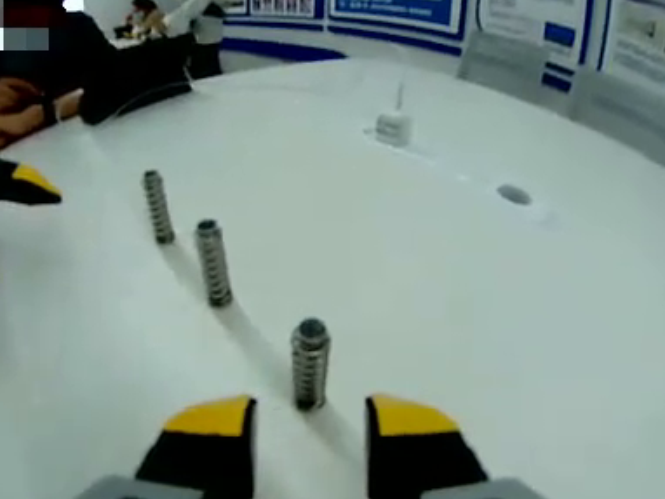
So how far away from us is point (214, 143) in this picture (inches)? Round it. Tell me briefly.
Seen from the camera, point (214, 143) lies at a depth of 17 in.
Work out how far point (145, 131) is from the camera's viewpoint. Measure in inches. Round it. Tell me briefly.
The camera sees point (145, 131) at a depth of 18 in.
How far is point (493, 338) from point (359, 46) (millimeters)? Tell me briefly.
Going straight from point (493, 338) to point (359, 46) covers 2729 mm.
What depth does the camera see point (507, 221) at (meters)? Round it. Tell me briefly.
Seen from the camera, point (507, 221) lies at a depth of 0.32 m.
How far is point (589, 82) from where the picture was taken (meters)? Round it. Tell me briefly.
The z-distance from the camera to point (589, 82) is 0.67 m.
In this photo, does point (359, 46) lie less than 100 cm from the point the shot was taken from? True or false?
False
